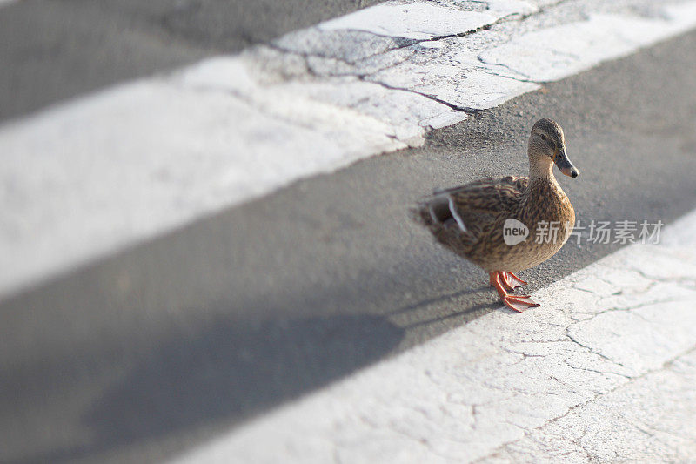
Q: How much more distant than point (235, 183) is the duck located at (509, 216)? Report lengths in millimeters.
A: 211 mm
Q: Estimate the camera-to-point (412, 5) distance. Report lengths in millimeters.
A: 1044 mm
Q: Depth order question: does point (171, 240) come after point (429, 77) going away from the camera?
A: no
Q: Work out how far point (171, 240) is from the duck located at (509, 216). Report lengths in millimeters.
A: 431 mm
